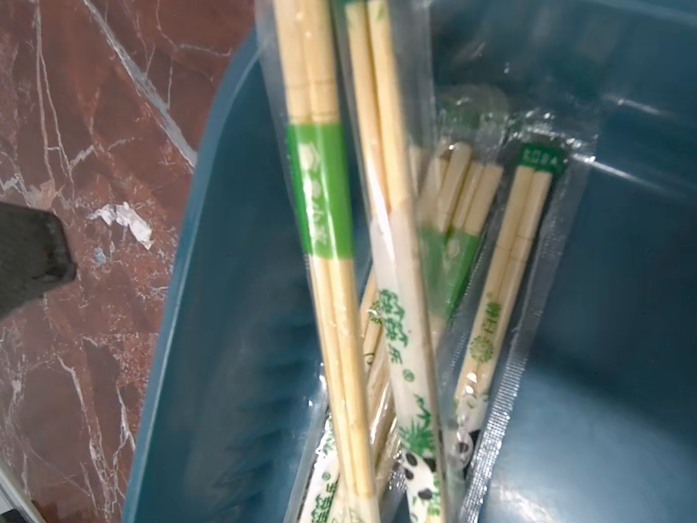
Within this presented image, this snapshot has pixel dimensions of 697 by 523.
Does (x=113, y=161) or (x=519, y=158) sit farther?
(x=113, y=161)

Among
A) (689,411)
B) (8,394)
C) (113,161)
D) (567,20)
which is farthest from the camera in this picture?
(8,394)

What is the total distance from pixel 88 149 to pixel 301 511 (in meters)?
0.21

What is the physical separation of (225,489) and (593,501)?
0.441ft

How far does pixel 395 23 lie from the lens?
0.09m

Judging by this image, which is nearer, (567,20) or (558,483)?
(567,20)

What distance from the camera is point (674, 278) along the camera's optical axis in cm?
10.7

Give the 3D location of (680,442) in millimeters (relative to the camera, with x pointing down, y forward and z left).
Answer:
(46, 106, -92)

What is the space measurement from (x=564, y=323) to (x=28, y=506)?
0.41 m

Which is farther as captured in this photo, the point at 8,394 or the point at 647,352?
the point at 8,394

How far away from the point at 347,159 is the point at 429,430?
0.216ft

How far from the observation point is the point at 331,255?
0.10 m

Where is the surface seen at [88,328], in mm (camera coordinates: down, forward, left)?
(39, 276, 152)

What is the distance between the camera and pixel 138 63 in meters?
0.23

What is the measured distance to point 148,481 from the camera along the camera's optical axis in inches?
5.60

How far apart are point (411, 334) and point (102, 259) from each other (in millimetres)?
220

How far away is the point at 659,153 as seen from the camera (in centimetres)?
10.6

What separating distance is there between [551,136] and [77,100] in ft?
0.83

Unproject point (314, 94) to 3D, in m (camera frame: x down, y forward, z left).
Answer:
(-0.031, 0.093, 0.006)

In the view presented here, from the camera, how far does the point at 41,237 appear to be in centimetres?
11.6

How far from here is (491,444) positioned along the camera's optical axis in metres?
0.14

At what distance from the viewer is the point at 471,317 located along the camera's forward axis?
0.436 feet

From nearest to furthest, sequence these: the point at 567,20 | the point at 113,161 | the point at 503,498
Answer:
the point at 567,20 → the point at 503,498 → the point at 113,161
